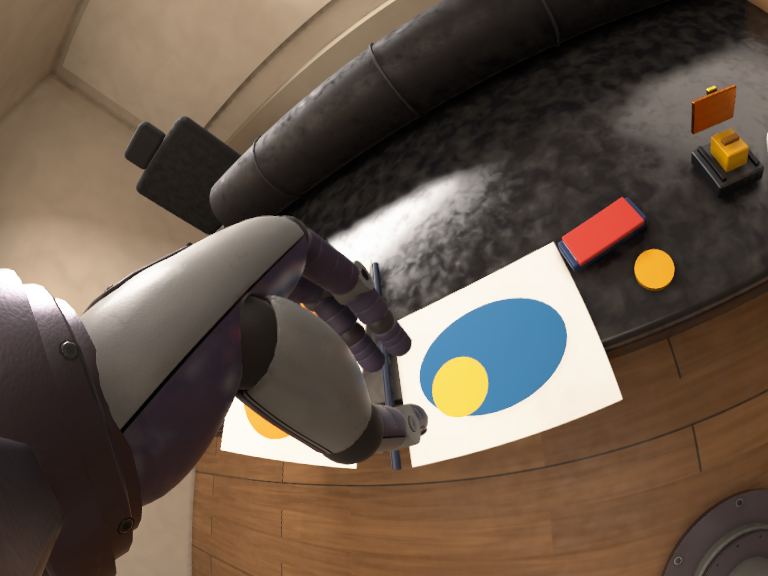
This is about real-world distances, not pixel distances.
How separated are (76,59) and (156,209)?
1.877 meters

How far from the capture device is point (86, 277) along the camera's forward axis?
2091mm

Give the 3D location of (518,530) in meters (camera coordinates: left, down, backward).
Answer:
(-0.456, 0.822, -0.917)

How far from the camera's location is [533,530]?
0.887m

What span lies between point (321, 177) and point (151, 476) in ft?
3.655

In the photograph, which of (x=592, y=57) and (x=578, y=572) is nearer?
(x=592, y=57)

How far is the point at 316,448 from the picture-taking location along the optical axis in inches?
3.86

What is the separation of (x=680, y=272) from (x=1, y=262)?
346.3 cm

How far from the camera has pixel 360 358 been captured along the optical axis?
194 millimetres

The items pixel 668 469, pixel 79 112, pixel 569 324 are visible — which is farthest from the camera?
pixel 79 112

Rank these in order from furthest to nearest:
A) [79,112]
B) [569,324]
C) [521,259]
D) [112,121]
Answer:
[112,121], [79,112], [521,259], [569,324]

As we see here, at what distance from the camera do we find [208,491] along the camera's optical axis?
208.4 cm

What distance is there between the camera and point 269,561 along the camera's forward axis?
1.465 metres

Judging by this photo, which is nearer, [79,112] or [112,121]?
[79,112]

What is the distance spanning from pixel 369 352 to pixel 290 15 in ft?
9.692

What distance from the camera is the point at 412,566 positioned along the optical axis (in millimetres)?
1058

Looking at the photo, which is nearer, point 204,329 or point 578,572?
point 204,329

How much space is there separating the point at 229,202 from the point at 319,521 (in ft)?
4.899

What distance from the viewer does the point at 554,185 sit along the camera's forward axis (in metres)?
0.573

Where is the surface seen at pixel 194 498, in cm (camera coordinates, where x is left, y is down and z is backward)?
(154.0, 171.1, -217.0)

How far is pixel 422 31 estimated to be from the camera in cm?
70.0

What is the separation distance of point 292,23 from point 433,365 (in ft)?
9.280

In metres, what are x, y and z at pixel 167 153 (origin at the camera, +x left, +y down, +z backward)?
(1.353, -0.841, -1.768)
